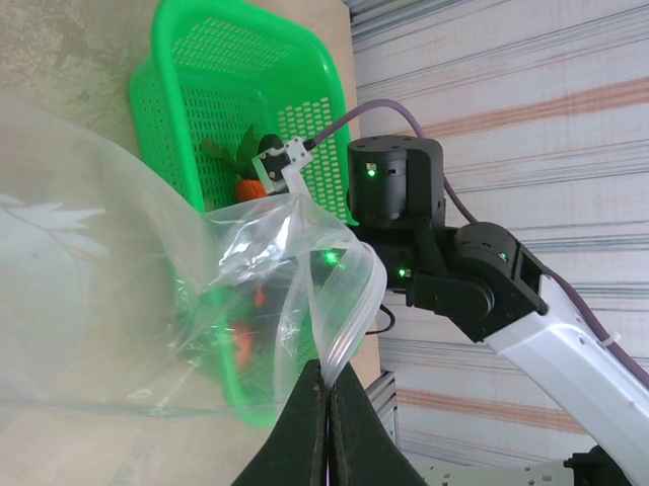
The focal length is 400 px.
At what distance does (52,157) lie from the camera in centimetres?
30.4

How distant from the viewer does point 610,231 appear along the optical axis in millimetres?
611

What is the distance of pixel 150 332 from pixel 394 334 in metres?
0.57

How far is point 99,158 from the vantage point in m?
0.34

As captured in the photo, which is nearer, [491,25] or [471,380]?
[491,25]

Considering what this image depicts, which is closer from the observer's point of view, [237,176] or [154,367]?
[154,367]

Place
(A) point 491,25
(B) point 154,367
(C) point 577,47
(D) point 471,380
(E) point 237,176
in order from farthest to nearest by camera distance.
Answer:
(D) point 471,380, (A) point 491,25, (C) point 577,47, (E) point 237,176, (B) point 154,367

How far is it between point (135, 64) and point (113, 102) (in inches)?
1.88

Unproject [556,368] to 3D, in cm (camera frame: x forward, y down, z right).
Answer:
(27.9, 9.1, 16.8)

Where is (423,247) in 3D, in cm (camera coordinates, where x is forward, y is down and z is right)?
(28.4, 0.5, 7.4)

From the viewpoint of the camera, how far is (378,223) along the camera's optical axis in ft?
0.98

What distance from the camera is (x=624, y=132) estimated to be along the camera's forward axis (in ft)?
1.94

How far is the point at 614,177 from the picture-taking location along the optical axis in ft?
1.98

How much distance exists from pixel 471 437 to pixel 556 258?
37.5cm

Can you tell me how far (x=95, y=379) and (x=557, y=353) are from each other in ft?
1.16

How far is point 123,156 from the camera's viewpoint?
0.34 metres

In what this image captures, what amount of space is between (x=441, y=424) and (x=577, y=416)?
543 mm

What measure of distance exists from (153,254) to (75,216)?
0.07 metres

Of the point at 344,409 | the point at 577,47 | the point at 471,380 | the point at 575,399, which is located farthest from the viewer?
the point at 471,380

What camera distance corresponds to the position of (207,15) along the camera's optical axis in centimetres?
32.4

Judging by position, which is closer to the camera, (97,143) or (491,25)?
(97,143)

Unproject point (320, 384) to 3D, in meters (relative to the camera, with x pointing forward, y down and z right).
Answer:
(0.082, 0.030, 0.000)

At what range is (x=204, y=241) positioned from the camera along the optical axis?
12.61 inches
